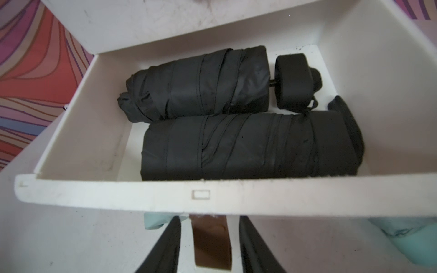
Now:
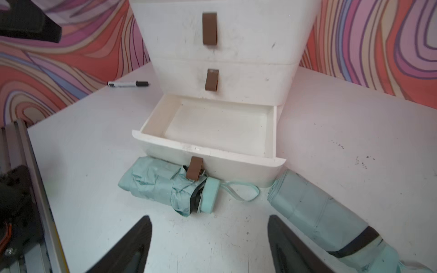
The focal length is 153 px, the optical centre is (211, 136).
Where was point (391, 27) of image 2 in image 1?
out of view
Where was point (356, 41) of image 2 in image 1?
out of view
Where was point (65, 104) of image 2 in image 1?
[21, 148]
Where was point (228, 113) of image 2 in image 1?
hidden
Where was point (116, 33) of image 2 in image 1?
[56, 35]
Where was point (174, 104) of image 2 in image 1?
hidden
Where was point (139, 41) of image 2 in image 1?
hidden
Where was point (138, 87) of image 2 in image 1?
hidden
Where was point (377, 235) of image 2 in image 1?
out of view
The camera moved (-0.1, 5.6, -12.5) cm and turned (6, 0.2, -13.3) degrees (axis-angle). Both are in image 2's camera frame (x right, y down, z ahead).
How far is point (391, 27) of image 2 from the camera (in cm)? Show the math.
Same point in image 1: out of view, so can't triangulate
Estimated depth ~ 36.3 cm
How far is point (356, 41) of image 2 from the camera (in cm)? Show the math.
Same point in image 1: out of view, so can't triangulate
Estimated depth ~ 41.4 cm
